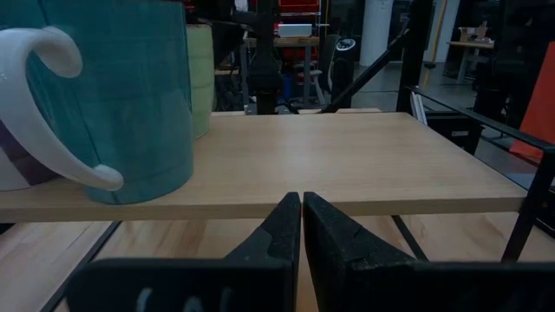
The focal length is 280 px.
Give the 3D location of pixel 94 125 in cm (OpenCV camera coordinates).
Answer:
(-10.2, -1.8, 15.3)

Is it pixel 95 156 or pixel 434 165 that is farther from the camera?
pixel 434 165

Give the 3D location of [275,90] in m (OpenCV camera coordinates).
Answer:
(-0.011, -0.169, 0.696)

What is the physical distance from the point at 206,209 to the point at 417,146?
198mm

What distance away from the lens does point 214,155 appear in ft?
0.81

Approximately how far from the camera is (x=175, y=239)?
1.167ft

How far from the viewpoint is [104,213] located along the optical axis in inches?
7.12

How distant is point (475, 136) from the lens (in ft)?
2.38

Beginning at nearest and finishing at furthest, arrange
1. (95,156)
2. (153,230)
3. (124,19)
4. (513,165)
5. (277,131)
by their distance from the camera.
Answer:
(124,19), (95,156), (277,131), (153,230), (513,165)

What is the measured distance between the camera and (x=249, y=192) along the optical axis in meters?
0.19

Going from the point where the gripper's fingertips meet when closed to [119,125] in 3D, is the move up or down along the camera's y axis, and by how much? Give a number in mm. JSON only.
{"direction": "up", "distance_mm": 38}

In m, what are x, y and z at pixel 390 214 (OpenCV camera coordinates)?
(0.073, 0.037, 0.185)

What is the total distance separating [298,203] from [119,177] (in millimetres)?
128

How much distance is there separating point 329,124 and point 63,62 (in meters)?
0.25

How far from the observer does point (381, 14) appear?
4257mm

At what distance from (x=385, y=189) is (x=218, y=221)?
0.26 meters

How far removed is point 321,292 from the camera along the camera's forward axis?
0.08 m

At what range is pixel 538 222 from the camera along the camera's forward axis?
377 millimetres

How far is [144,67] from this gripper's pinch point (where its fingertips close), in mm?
118

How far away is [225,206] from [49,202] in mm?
119

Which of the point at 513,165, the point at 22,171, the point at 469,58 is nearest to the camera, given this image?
the point at 22,171

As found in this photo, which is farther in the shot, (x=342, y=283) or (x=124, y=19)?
(x=124, y=19)

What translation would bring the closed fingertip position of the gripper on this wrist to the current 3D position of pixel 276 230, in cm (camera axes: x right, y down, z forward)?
(-1.1, -0.1, -3.8)

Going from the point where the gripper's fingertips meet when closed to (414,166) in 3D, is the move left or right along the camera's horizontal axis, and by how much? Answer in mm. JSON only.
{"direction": "right", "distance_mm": 97}

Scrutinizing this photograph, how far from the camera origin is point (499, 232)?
0.36m

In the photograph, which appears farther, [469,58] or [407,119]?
[469,58]

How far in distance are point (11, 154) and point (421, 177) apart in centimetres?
28.3
